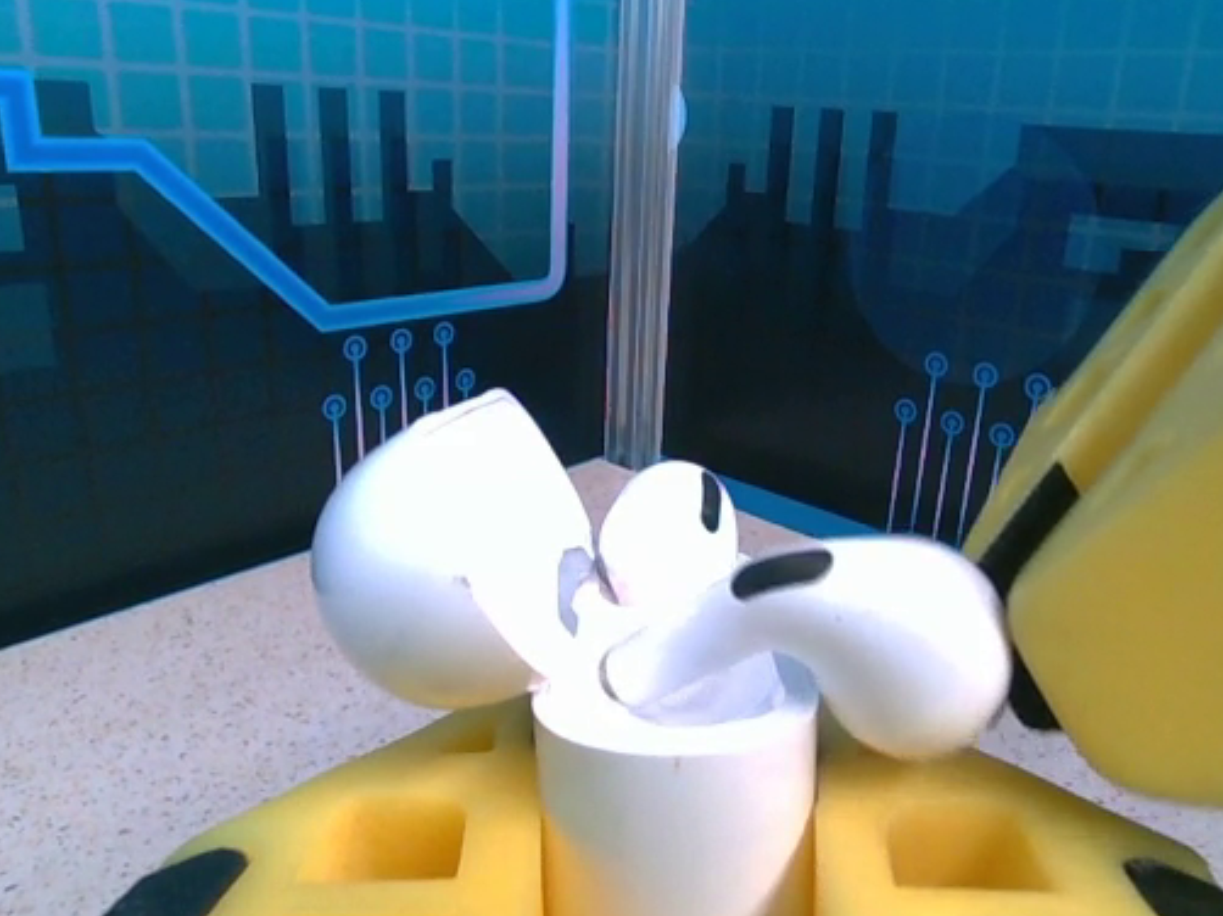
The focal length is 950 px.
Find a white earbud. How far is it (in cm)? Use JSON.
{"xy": [892, 620], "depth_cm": 6.3}
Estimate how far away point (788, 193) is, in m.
0.726
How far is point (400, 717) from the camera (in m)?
0.461
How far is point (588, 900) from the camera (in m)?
0.067
